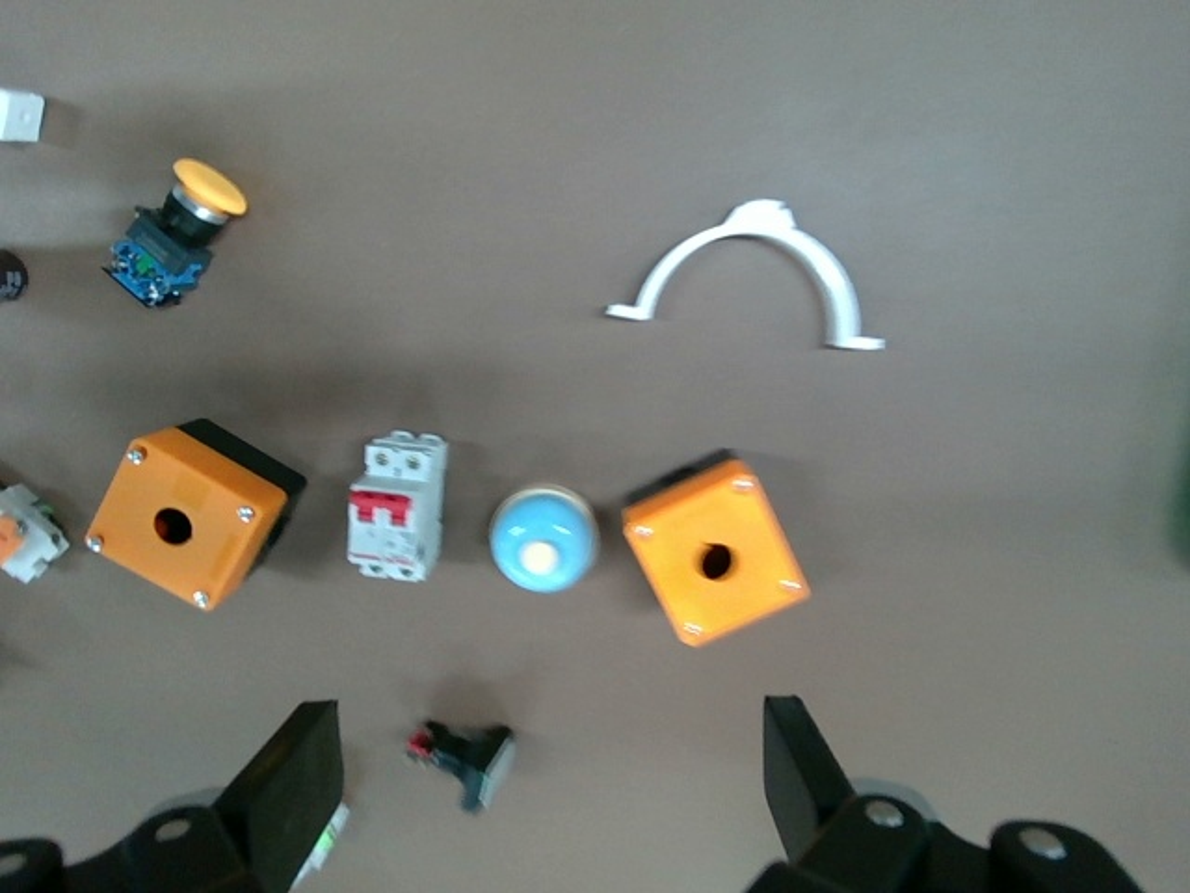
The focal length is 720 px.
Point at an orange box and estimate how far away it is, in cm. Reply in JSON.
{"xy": [703, 534], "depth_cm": 38.3}
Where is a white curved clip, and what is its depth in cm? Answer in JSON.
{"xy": [763, 218], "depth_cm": 39.4}
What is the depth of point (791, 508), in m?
0.443
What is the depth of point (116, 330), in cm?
42.9
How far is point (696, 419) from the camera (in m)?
0.432
